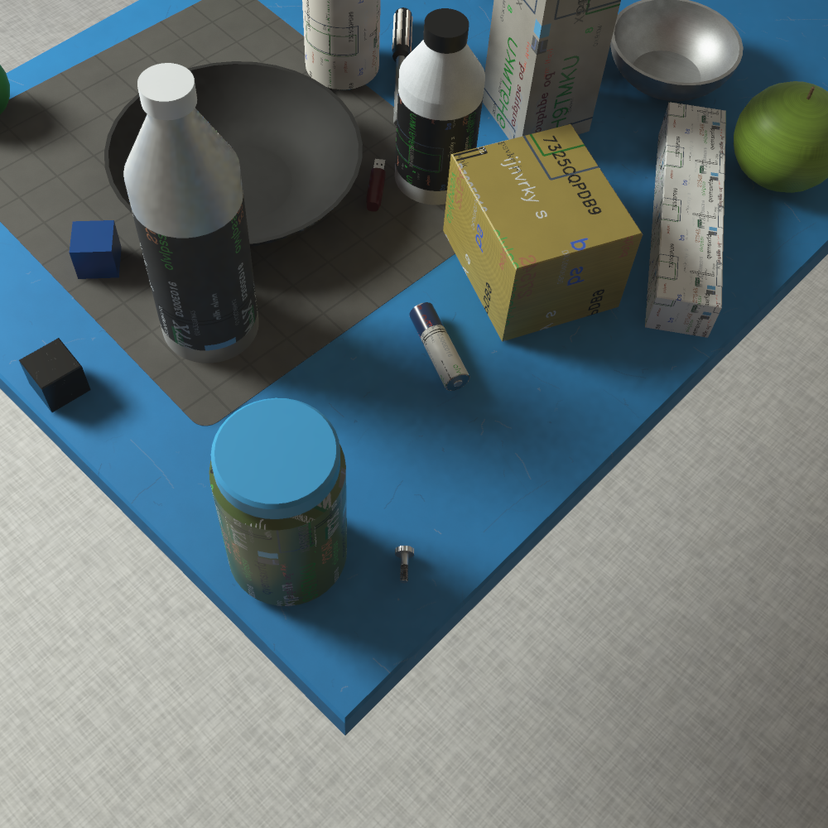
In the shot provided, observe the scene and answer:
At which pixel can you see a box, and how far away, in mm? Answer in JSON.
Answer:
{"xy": [538, 231], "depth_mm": 715}

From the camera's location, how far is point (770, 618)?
1658mm

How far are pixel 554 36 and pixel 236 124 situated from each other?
0.256 meters

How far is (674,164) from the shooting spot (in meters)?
0.816

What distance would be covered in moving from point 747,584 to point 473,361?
1087 mm

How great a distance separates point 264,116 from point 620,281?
31.3cm

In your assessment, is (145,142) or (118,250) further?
(118,250)

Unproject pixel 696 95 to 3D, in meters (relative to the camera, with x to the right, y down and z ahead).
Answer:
(0.228, -0.256, 0.875)

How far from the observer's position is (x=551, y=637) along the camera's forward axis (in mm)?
1625

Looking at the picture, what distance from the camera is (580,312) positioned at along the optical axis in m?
0.772

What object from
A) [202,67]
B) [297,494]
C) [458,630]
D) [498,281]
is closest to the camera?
[297,494]

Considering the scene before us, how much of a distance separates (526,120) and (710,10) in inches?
8.29

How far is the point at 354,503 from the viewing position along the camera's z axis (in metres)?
0.693

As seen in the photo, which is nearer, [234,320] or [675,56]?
[234,320]

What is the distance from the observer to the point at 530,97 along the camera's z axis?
816 mm

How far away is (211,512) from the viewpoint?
26.95 inches

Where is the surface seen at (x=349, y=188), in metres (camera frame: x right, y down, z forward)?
(-0.047, -0.162, 0.782)

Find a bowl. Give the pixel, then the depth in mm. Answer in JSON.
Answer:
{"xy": [675, 48], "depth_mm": 932}

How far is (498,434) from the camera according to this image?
0.725 metres
